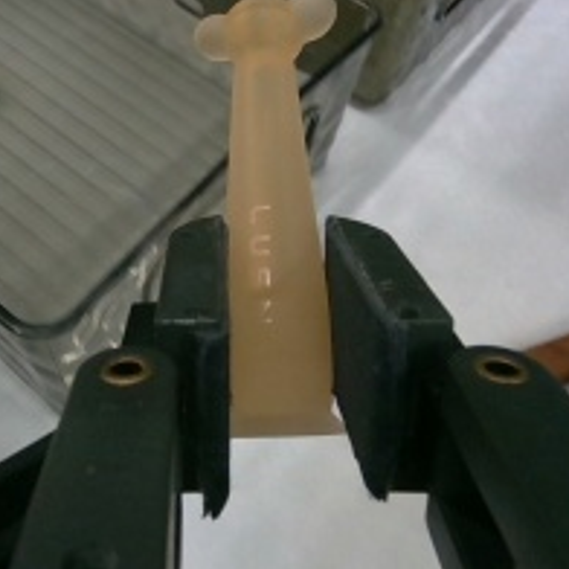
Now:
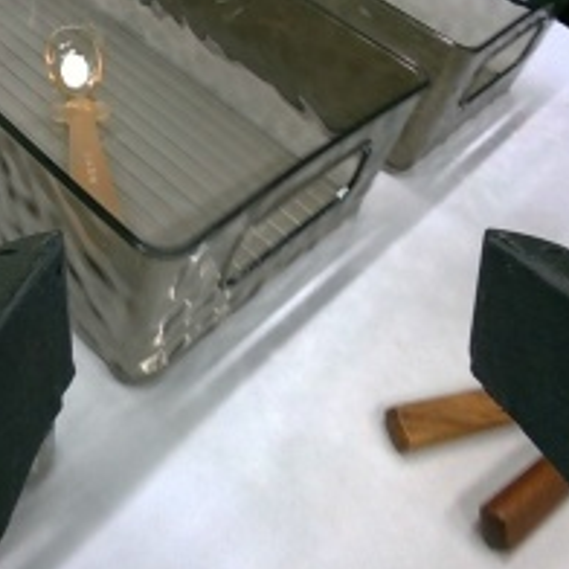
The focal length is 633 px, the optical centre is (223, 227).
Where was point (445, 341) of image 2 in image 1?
hidden
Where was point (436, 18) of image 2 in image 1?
out of view
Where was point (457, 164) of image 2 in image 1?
[441, 84]
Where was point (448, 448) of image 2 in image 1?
hidden
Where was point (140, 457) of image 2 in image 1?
hidden
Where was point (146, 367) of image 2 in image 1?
hidden
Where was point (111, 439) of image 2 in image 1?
hidden
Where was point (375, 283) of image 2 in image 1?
hidden
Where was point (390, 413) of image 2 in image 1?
hidden
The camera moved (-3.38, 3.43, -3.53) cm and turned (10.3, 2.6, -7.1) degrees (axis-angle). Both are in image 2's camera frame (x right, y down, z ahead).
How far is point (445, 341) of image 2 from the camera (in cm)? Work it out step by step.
In image 1: hidden, so can't triangulate
Depth ≈ 26.3 cm
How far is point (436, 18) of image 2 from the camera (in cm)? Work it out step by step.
In image 1: out of view, so can't triangulate
Depth ≈ 42.7 cm
